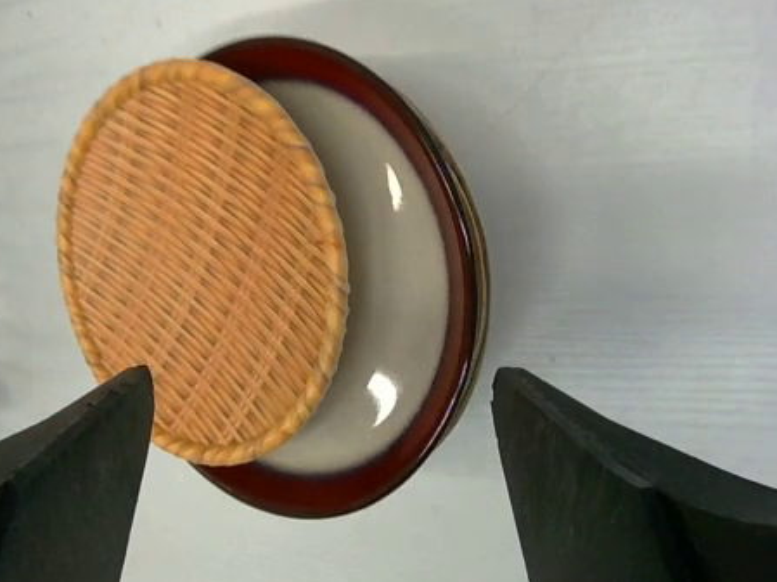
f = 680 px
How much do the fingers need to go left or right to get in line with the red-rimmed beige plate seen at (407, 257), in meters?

That's 0.033 m right.

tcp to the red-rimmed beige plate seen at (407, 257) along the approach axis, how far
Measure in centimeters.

I'd say 9.7 cm.

